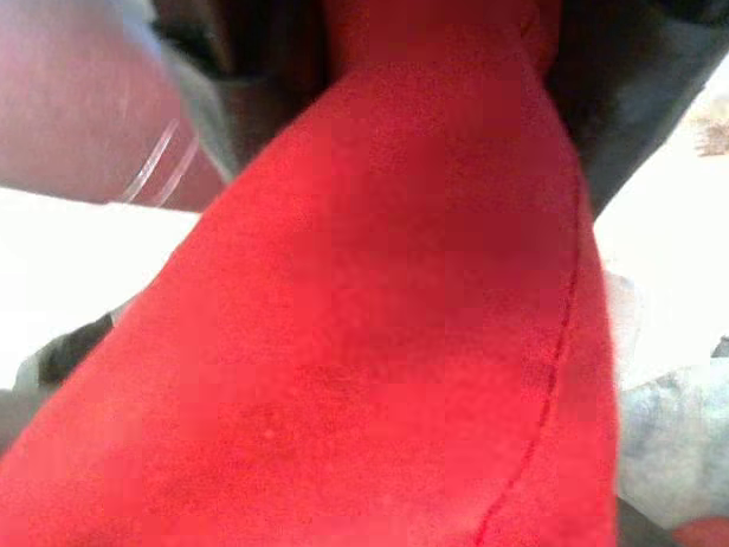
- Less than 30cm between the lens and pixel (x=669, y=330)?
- no
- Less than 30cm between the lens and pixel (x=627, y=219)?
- no
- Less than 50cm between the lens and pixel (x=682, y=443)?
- no
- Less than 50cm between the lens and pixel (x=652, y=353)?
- no
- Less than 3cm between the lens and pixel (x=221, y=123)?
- no
